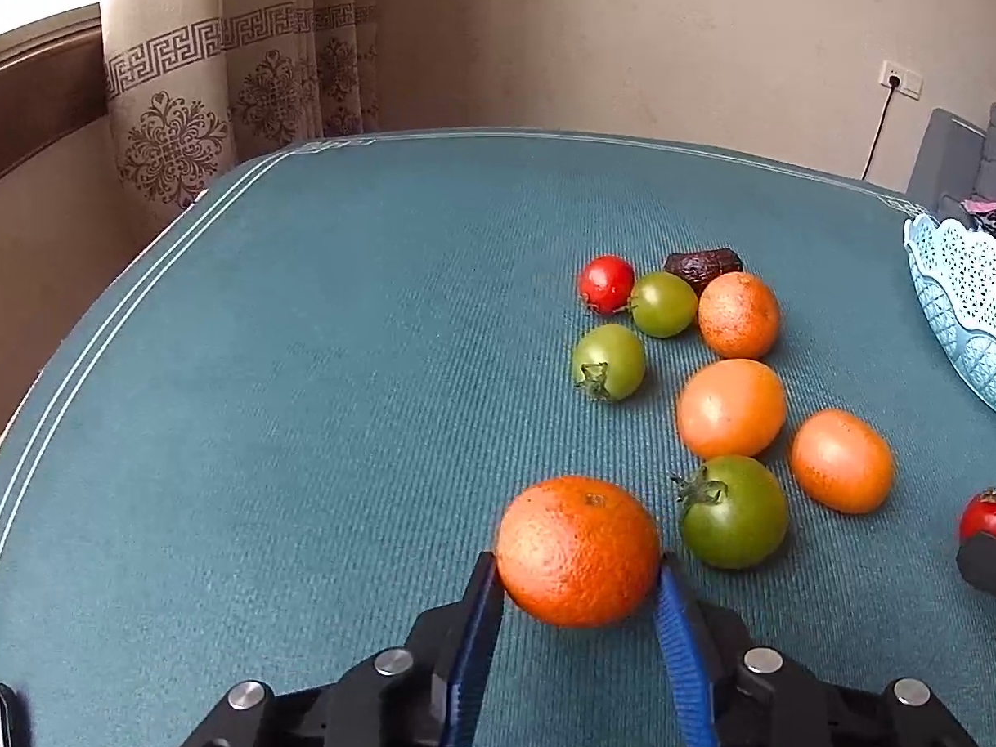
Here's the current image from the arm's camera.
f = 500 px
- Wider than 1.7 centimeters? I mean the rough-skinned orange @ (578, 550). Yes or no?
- yes
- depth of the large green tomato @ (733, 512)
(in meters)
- 0.14 meters
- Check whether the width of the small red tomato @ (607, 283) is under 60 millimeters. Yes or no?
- yes
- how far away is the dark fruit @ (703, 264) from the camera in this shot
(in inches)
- 9 inches
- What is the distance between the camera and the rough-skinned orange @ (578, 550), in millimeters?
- 105 millimeters
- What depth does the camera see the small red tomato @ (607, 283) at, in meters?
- 0.22 meters
